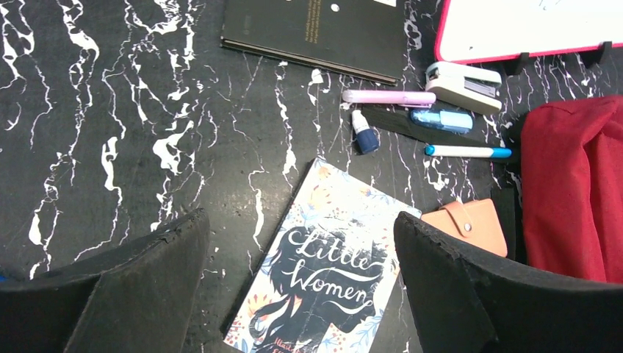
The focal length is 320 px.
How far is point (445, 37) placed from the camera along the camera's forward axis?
0.384 metres

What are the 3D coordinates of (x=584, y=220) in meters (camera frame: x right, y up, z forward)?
(0.300, -0.044, 0.337)

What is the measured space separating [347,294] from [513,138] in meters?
0.329

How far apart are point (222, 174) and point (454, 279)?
0.273m

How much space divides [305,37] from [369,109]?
112 mm

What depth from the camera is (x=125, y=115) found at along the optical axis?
0.314 metres

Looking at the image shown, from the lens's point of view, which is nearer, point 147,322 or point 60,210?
point 147,322

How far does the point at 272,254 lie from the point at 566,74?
1.747ft

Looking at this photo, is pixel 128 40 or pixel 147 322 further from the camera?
pixel 128 40

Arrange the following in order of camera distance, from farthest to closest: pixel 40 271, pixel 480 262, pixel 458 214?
pixel 458 214, pixel 40 271, pixel 480 262

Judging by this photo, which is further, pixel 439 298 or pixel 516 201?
pixel 516 201

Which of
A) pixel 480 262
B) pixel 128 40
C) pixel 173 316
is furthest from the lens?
pixel 128 40

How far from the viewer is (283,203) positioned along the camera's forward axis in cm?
34.0

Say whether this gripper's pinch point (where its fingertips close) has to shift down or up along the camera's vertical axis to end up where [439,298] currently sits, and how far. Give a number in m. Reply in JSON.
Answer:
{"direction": "down", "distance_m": 0.020}

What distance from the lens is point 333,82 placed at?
1.250 ft

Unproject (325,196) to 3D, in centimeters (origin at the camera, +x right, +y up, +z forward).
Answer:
(2.0, -1.8, 32.8)

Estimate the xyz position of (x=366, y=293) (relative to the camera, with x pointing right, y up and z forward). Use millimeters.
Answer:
(60, -112, 314)

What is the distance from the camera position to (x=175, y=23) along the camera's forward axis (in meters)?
0.343

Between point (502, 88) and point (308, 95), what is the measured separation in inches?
11.52

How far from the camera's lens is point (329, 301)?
12.12 inches

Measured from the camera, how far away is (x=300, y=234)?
316mm

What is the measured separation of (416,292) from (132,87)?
12.83 inches

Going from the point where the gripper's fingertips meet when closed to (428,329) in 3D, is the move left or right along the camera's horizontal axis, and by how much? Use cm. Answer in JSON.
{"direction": "right", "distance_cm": 4.4}

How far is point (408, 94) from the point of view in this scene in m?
0.382

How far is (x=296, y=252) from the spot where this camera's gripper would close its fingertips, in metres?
0.171

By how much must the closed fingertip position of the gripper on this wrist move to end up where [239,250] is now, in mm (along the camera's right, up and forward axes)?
(-65, -54, 170)

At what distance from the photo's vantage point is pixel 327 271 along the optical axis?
31.4cm
